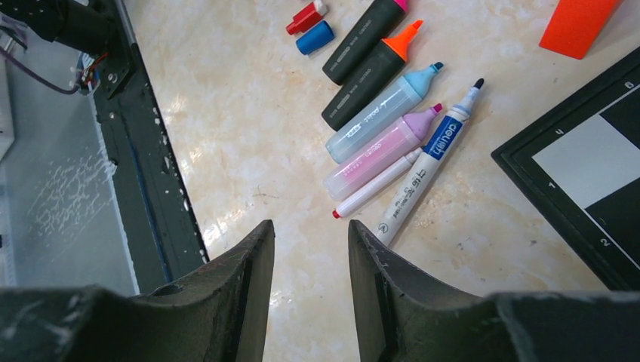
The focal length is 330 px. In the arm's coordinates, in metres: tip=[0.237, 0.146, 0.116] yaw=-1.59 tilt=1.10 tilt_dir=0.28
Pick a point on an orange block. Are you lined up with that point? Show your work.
Orange block: at (580, 16)
Where the gripper would land if it went straight down: (387, 229)
Gap right in the picture: about 0.122 m
Gap up in the picture: about 0.115 m
Picture right, in the arm's axes = (cos(yaw), sin(yaw)) = (cos(-1.59), sin(-1.59)) = (-0.019, -1.000)
Picture up, in the arm's axes = (-sin(yaw), cos(yaw)) = (1.000, -0.019)
Move = gap right * picture right + gap up * picture up = 0.122 * (-0.019, -1.000) + 0.115 * (1.000, -0.019) = (0.113, -0.124) m
Goal = tip + move = (0.237, 0.146) + (0.113, -0.124) = (0.350, 0.022) m
Length of the move = sqrt(0.113^2 + (-0.124)^2) = 0.168 m
Lined up (within 0.02 m)? 0.168 >= 0.02, so no
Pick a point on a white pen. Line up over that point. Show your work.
White pen: at (349, 205)
Where the gripper would land if it went straight down: (387, 229)
Gap right in the picture: about -0.026 m
Gap up in the picture: about 0.017 m
Picture right, in the arm's axes = (cos(yaw), sin(yaw)) = (cos(-1.59), sin(-1.59)) = (-0.019, -1.000)
Picture up, in the arm's axes = (-sin(yaw), cos(yaw)) = (1.000, -0.019)
Move = gap right * picture right + gap up * picture up = -0.026 * (-0.019, -1.000) + 0.017 * (1.000, -0.019) = (0.017, 0.026) m
Goal = tip + move = (0.237, 0.146) + (0.017, 0.026) = (0.254, 0.172) m
Length of the move = sqrt(0.017^2 + 0.026^2) = 0.031 m
Lined up to begin with (within 0.02 m)? 0.031 >= 0.02, so no
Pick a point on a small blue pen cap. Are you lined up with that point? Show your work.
Small blue pen cap: at (318, 35)
Where the gripper would land if it went straight down: (387, 229)
Gap right in the picture: about -0.050 m
Gap up in the picture: about 0.162 m
Picture right, in the arm's axes = (cos(yaw), sin(yaw)) = (cos(-1.59), sin(-1.59)) = (-0.019, -1.000)
Picture up, in the arm's axes = (-sin(yaw), cos(yaw)) = (1.000, -0.019)
Move = gap right * picture right + gap up * picture up = -0.050 * (-0.019, -1.000) + 0.162 * (1.000, -0.019) = (0.163, 0.047) m
Goal = tip + move = (0.237, 0.146) + (0.163, 0.047) = (0.400, 0.193) m
Length of the move = sqrt(0.163^2 + 0.047^2) = 0.170 m
Lined up (within 0.02 m)? 0.170 >= 0.02, so no
